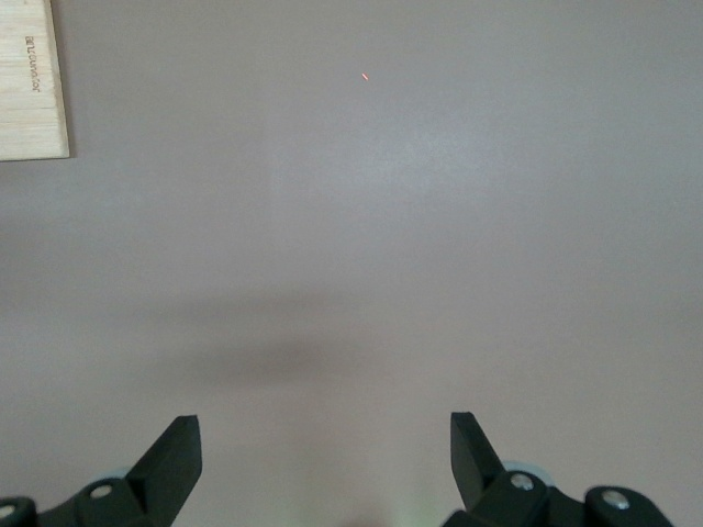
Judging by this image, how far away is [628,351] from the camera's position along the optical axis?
635 millimetres

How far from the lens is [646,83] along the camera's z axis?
59.0 centimetres

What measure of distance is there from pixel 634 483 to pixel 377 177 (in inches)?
24.49

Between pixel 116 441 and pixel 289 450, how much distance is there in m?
0.26

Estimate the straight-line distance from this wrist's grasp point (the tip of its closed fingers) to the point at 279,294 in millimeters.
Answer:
464

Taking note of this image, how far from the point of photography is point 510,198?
1.988 feet

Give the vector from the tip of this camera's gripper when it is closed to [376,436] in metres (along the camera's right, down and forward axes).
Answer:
(0.045, 0.201, 0.481)

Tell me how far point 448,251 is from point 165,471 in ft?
1.75

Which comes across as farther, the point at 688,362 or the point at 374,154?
the point at 688,362

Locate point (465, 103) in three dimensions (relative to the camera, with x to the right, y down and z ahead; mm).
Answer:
(155, -225, 589)

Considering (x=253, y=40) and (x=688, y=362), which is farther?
(x=688, y=362)

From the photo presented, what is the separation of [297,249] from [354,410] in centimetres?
25.6

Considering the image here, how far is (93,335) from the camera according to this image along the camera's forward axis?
61.9cm

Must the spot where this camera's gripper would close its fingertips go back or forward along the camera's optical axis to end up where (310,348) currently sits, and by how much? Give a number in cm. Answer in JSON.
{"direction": "forward", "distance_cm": 46.3}

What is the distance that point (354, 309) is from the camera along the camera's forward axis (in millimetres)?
621

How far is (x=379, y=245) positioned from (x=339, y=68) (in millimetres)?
250

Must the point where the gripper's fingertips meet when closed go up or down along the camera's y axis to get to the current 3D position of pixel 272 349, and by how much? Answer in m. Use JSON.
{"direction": "down", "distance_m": 0.065}

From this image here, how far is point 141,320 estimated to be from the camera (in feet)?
2.03

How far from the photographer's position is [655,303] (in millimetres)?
627

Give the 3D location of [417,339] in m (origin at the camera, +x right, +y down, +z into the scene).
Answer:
(0.094, 0.110, 0.628)

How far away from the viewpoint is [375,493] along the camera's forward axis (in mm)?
656

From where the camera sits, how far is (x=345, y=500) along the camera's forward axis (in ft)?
2.15

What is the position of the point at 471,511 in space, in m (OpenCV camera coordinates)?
(0.024, 0.051, 0.087)

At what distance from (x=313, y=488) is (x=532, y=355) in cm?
39.1
